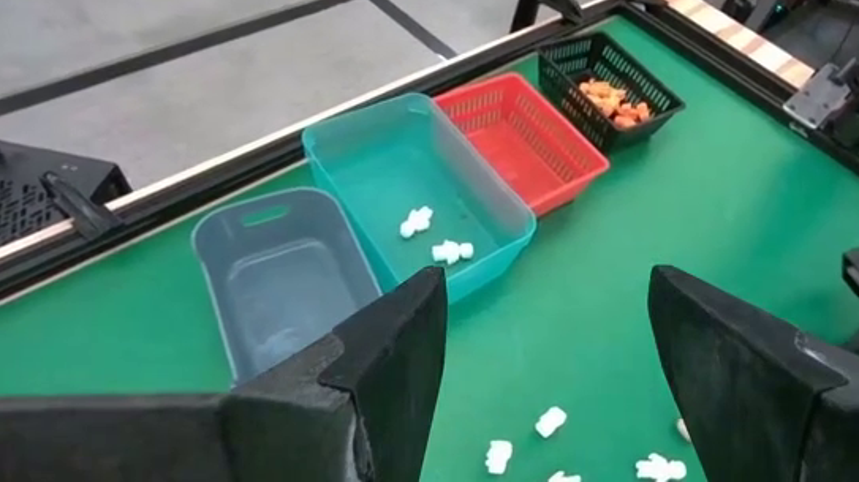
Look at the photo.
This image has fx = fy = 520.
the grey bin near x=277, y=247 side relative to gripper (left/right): left
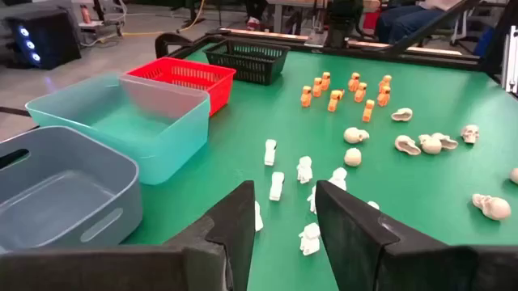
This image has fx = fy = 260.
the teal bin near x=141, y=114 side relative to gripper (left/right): left
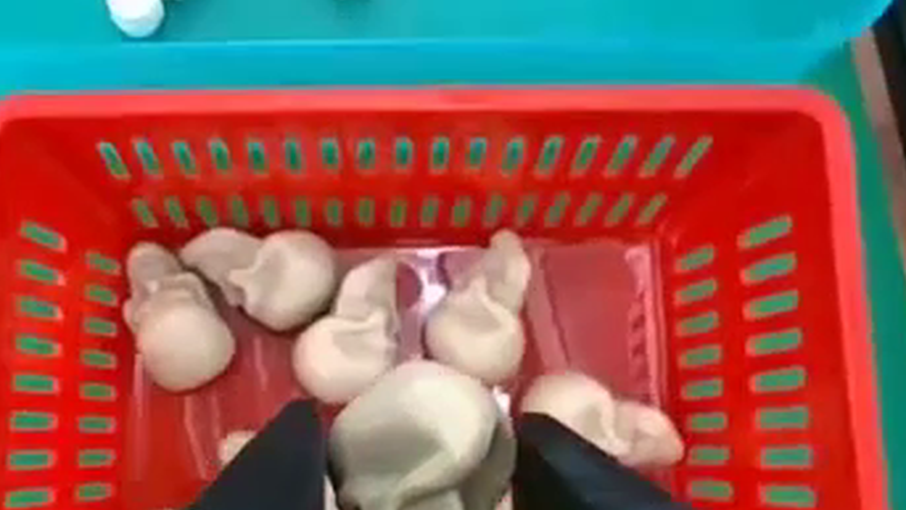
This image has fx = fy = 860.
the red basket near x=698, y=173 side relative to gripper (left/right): right
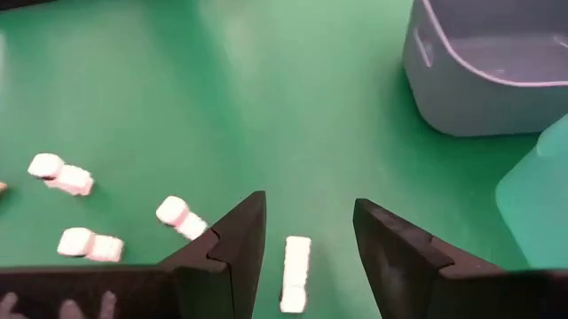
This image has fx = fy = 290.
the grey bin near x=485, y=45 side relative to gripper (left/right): right
